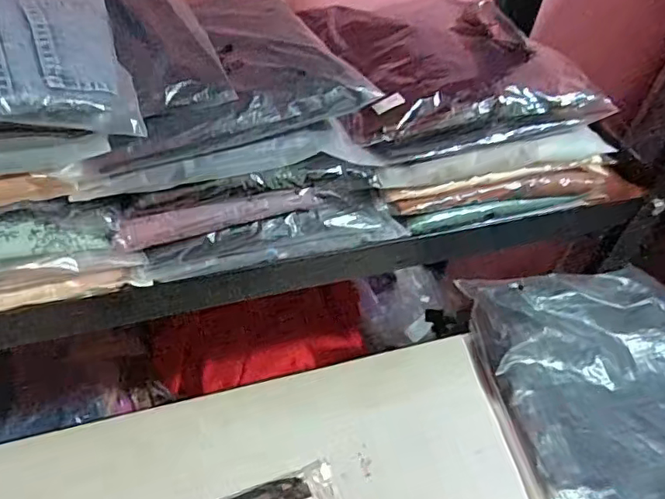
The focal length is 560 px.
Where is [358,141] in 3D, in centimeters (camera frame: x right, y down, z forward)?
(2.6, -10.9, 57.0)

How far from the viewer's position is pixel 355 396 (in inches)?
28.40

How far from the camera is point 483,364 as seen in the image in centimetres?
73.9

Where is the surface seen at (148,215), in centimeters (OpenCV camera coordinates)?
(-16.7, -3.1, 50.8)

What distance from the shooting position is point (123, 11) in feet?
1.740

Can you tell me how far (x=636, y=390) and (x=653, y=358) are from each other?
0.197 ft

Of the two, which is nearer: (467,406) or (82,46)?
(82,46)

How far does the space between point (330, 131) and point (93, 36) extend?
225 mm

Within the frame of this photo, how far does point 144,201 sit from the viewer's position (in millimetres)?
501

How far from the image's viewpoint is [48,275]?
1.634 ft

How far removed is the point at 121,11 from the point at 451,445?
59.5cm

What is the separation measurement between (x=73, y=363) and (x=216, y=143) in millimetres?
757

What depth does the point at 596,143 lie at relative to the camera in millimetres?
633

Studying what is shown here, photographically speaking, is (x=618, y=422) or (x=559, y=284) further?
(x=559, y=284)

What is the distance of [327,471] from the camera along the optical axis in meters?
0.633

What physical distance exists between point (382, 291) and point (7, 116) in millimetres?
938

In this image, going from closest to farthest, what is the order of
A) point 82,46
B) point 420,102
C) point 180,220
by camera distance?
point 82,46 → point 180,220 → point 420,102

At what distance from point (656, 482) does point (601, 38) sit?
0.910 metres

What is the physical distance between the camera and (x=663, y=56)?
109.0 centimetres

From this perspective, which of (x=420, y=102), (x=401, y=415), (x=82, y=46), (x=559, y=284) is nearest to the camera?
(x=82, y=46)

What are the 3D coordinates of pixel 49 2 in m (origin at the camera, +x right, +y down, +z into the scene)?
(-0.236, -0.205, 0.464)

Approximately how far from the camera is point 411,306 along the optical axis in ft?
4.123

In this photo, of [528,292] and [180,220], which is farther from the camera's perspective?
[528,292]
